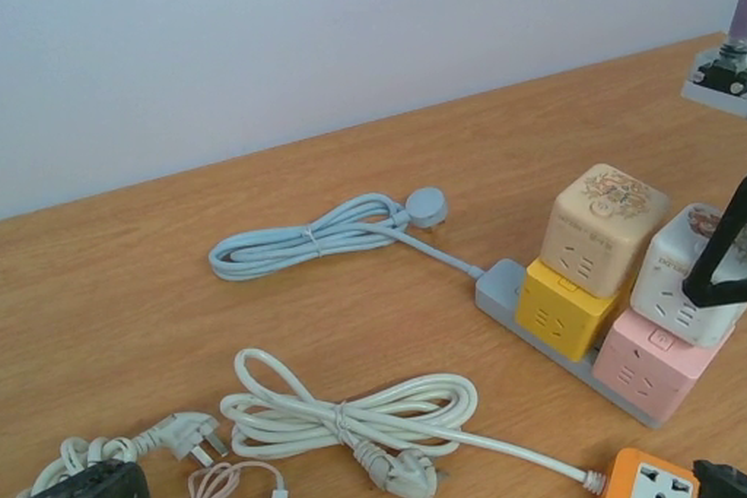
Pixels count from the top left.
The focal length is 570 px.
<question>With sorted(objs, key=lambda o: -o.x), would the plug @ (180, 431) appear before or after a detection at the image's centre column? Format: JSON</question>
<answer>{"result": "after"}</answer>
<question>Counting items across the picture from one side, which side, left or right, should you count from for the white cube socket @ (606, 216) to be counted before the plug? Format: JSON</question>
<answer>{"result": "right"}</answer>
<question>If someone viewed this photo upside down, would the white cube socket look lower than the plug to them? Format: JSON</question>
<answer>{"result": "yes"}</answer>
